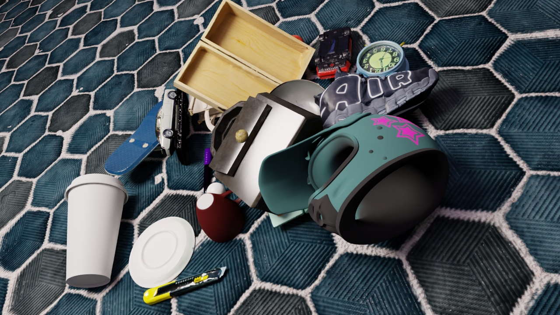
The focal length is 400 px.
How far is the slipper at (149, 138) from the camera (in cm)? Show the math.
Opposite edges: (105, 162), (189, 162)
Real size parallel to the image plane ≈ 21.6 cm
Size in pixels = 189 - 105 = 84 px
Depth = focal length · real size / size in pixels = 400 · 21.6 / 84 = 102.9 cm
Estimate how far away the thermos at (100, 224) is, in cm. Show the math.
Opposite edges: (95, 173), (95, 287)
Real size parallel to the image plane ≈ 24.5 cm
Size in pixels = 287 - 173 = 114 px
Depth = focal length · real size / size in pixels = 400 · 24.5 / 114 = 86.0 cm
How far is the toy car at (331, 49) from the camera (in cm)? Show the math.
Opposite edges: (333, 29), (333, 78)
Real size parallel to the image plane ≈ 11.9 cm
Size in pixels = 78 - 29 = 49 px
Depth = focal length · real size / size in pixels = 400 · 11.9 / 49 = 97.1 cm
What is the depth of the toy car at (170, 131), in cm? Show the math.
Opposite edges: (180, 90), (180, 162)
Real size parallel to the image plane ≈ 17.4 cm
Size in pixels = 162 - 90 = 72 px
Depth = focal length · real size / size in pixels = 400 · 17.4 / 72 = 96.7 cm
